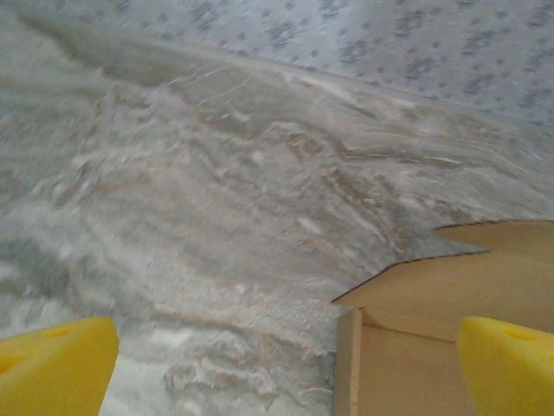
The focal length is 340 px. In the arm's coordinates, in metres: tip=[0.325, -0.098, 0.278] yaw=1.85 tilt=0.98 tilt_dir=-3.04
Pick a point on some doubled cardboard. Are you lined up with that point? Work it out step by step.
Doubled cardboard: pixel (396, 364)
Where the gripper would land if lowered vertically: (215, 379)
Offset right in the picture ≈ 0.191 m
Offset up in the picture ≈ 0.017 m
Picture right, in the arm's axes = (cos(yaw), sin(yaw)) = (cos(1.85), sin(1.85)) = (-0.276, 0.961)
Picture up, in the arm's axes = (-sin(yaw), cos(yaw)) = (-0.961, -0.276)
Move = offset right × picture right + offset up × picture up = 0.191 × (-0.276, 0.961) + 0.017 × (-0.961, -0.276) = (-0.069, 0.179) m
Goal = tip + move = (0.325, -0.098) + (-0.069, 0.179) = (0.256, 0.081) m
Distance to move = √((-0.069)² + 0.179²) = 0.192 m
Lined up (within 0.02 m)? 0.192 ≥ 0.02, so no
